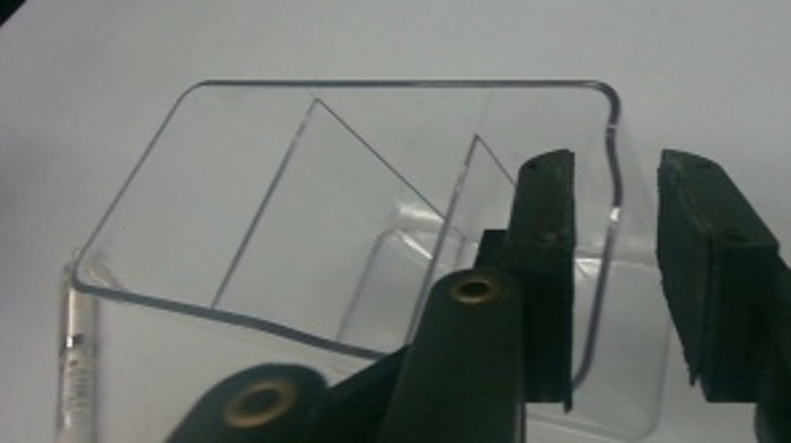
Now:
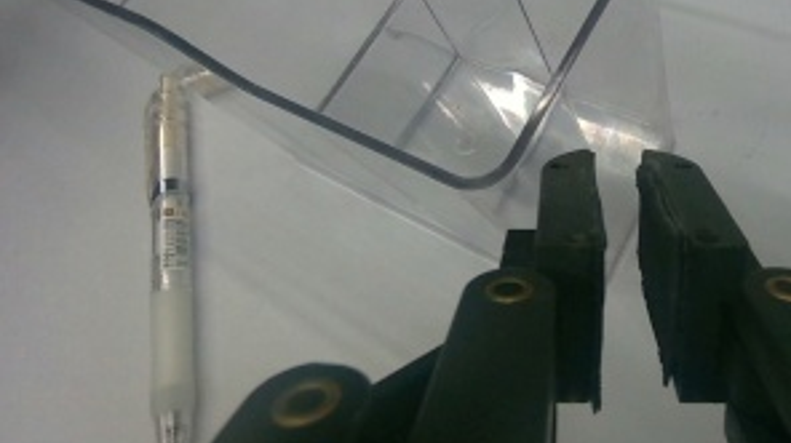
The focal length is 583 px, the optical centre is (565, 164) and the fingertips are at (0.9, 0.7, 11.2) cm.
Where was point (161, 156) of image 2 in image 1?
[70, 316]
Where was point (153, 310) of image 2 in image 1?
out of view
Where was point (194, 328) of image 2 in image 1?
out of view
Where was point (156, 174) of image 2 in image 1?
[64, 332]
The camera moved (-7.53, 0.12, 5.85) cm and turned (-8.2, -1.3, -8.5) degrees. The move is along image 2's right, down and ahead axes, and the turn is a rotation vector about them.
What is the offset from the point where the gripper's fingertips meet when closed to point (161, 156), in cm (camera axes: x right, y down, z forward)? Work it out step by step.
Same point in image 1: (70, 316)
Lens distortion: small
Without the rotation = (70, 316) rotated by (8.2, 1.3, 8.5) degrees = (90, 157)
Disparity in x = 90 - 161 = -71 px
Pixels from centre = 90 - 565 = -475 px
Depth = (focal length · move right - pixels from centre · move ahead) / disparity = (583 · (-7.53) - (-475) · 5.85) / (-71) = (-4389.99 - (-2778.75)) / (-71) = -1611.24 / (-71) = 22.7 cm
Right of the camera ≈ -15.9 cm
Down from the camera ≈ -0.3 cm
Offset = (right, down, depth) - fingertips = (-15.9, -0.3, 22.7) - (0.9, 0.7, 11.2) = (-16.8, -1.0, 11.5) cm
Between the fingers? no
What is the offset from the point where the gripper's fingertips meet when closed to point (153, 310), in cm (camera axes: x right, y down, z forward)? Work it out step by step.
Same point in image 1: out of view, so can't triangulate
Estimated depth ≈ 19.5 cm
Right of the camera ≈ -13.9 cm
Down from the camera ≈ 5.0 cm
Offset = (right, down, depth) - fingertips = (-13.9, 5.0, 19.5) - (0.9, 0.7, 11.2) = (-14.8, 4.3, 8.3) cm
Between the fingers? no
